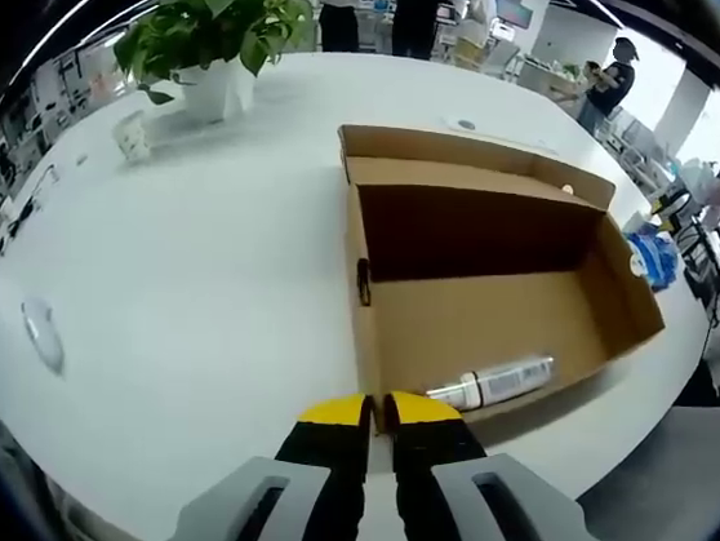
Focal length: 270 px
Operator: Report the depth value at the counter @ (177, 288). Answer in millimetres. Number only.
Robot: 224
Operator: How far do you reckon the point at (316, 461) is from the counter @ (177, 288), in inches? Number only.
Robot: 9.2
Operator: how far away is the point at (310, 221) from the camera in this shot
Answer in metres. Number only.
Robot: 0.278
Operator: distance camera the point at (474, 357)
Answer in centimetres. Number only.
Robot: 20.3
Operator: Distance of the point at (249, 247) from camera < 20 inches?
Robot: Yep
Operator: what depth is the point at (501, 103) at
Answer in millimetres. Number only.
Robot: 585
